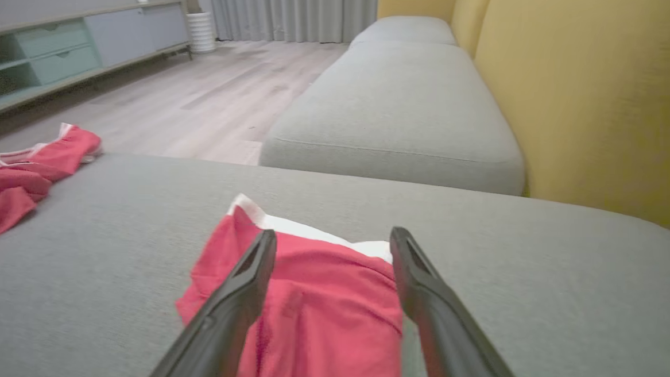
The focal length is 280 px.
Need depth of pixel x=569, y=0 from the camera.
(1) 93 centimeters (2) 57 centimeters
Answer: (2)
Would you say pixel x=440, y=106 or pixel x=174, y=35 is farther from the camera?
(1) pixel x=174, y=35 (2) pixel x=440, y=106
Answer: (1)
Which of these is closer to the viewer: pixel x=58, y=119 or pixel x=553, y=19?
(1) pixel x=553, y=19 (2) pixel x=58, y=119
Answer: (1)
Estimate how far from the lens pixel x=48, y=11 is.
(1) 281 centimeters (2) 193 centimeters
Answer: (2)
Please report the distance between the lens and pixel x=30, y=183.
(1) 36 centimeters (2) 10 centimeters (3) 19 centimeters
Answer: (1)
